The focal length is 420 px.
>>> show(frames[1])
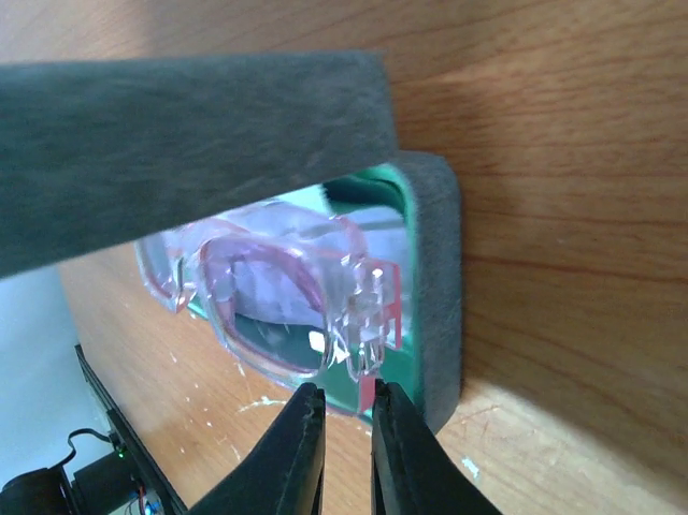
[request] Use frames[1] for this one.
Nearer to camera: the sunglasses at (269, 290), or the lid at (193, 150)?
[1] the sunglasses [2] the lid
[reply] [2] the lid
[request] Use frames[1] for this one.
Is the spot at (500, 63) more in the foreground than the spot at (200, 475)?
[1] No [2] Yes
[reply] [2] Yes
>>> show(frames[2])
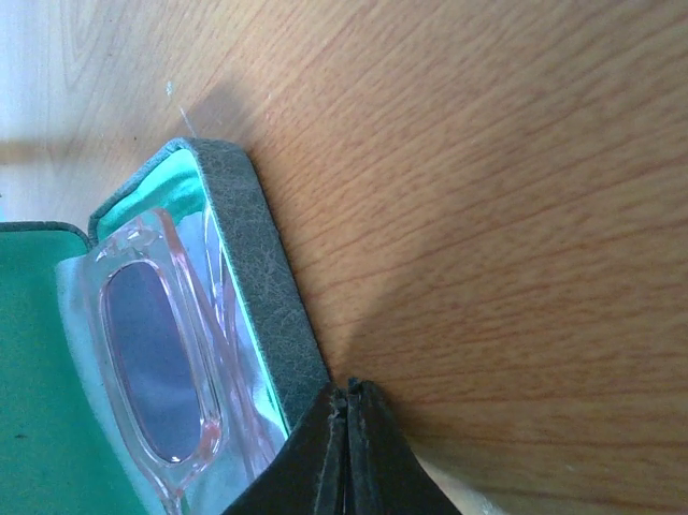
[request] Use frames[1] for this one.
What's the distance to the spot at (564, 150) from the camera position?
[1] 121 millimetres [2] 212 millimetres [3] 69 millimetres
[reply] [3] 69 millimetres
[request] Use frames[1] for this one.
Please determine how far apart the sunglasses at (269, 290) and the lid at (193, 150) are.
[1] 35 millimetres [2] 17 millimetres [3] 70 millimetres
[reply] [3] 70 millimetres
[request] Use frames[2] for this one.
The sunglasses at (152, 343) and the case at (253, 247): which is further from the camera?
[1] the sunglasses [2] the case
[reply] [1] the sunglasses
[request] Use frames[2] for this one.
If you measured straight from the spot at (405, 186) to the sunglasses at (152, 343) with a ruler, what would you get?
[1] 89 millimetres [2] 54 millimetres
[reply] [1] 89 millimetres
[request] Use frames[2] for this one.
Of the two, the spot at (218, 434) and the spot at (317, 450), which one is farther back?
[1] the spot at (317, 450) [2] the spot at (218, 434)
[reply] [2] the spot at (218, 434)
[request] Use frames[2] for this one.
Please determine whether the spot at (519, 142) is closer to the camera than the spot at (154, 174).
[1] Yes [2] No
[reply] [1] Yes
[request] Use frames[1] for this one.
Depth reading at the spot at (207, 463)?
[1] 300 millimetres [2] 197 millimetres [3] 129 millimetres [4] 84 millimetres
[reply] [1] 300 millimetres
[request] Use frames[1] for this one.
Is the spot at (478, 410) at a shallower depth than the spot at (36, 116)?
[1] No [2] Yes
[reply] [1] No
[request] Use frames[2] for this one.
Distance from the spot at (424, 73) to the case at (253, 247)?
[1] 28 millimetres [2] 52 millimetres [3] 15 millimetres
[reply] [2] 52 millimetres
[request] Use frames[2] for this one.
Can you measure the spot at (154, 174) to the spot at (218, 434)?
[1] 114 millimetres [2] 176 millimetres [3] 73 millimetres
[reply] [3] 73 millimetres
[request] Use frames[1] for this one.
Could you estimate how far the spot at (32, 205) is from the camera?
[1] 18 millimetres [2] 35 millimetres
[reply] [2] 35 millimetres
